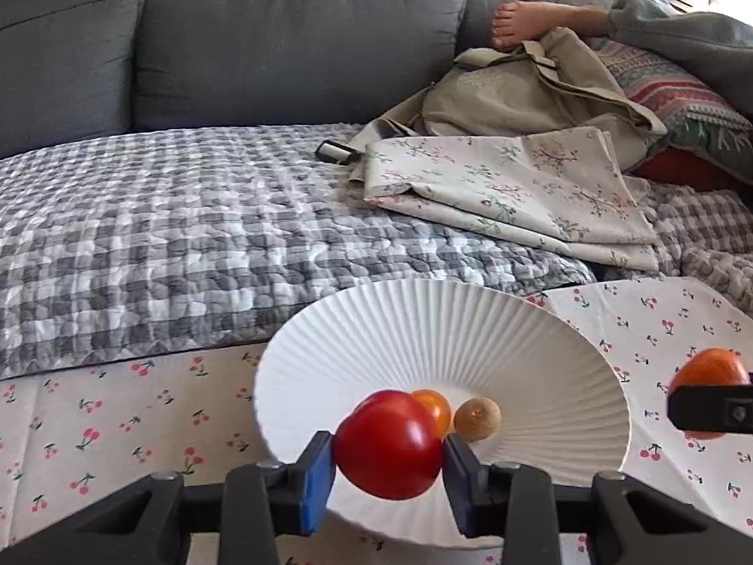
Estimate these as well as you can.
Q1. Which direction in the image, down or up, should the red tomato at (390, 445) be moved toward the white ribbed plate at (371, 335)?
A1. Up.

Q2. Would a robot that picked up the red tomato at (390, 445) and carried it to the white ribbed plate at (371, 335) need to move it farther from the camera or closer to the camera?
A2. Farther.

Q3. compared to the brown fruit at (477, 416), is the red tomato at (390, 445) farther from or closer to the camera?
A3. Closer.

Q4. Is the red tomato at (390, 445) wider than what fits between fingers that open to 6.9 centimeters?
A4. No.

